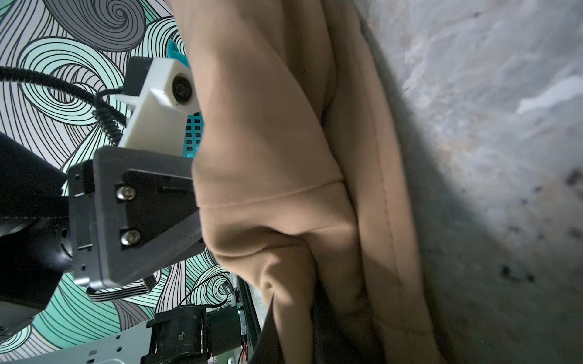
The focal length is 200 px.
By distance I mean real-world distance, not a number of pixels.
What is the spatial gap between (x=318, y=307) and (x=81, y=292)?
77.5cm

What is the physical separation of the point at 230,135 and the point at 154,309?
796 mm

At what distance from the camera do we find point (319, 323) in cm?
7.0

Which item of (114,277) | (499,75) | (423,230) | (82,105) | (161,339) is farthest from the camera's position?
(82,105)

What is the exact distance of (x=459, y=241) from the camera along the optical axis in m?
0.06

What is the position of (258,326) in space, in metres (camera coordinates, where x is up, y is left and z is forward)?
(-0.218, 0.058, 0.328)

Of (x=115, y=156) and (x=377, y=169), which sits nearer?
(x=377, y=169)

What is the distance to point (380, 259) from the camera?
0.07 m

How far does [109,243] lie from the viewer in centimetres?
10.0

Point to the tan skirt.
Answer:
(268,151)

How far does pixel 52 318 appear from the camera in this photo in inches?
20.62

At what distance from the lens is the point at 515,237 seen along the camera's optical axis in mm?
47

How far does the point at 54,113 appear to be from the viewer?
464 mm

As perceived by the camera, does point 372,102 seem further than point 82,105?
No

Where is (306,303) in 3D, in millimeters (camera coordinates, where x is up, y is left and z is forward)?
(-41, -4, 73)

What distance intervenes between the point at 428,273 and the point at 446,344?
0.067ft

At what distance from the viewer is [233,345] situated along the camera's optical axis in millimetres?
351
